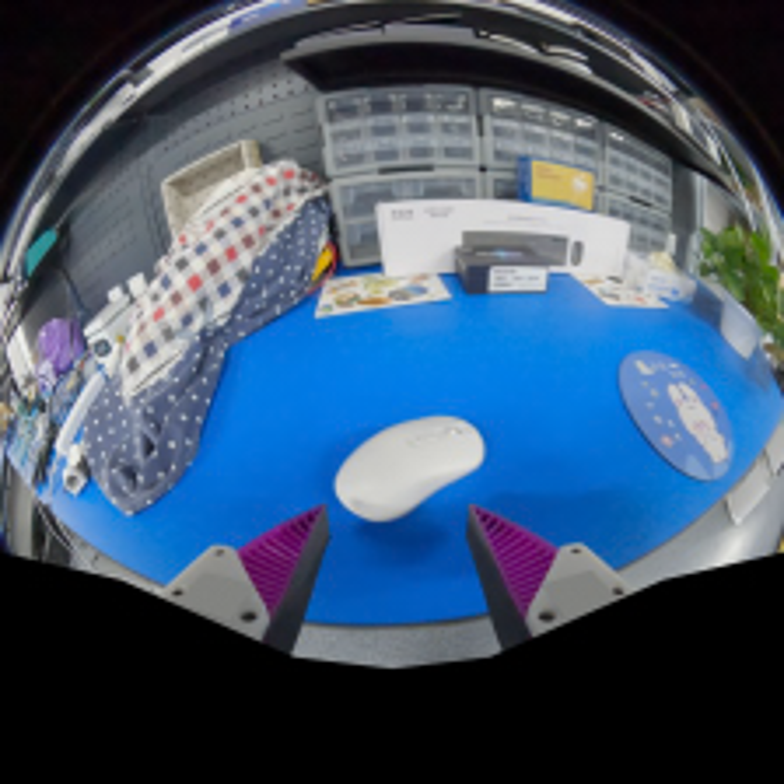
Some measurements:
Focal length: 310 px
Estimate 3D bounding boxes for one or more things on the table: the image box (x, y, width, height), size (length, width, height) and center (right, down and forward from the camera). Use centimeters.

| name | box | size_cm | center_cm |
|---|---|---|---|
| white computer mouse | [336, 416, 150, 106] | [11.3, 5.5, 3.6] | [1.5, 5.6, 22.5] |

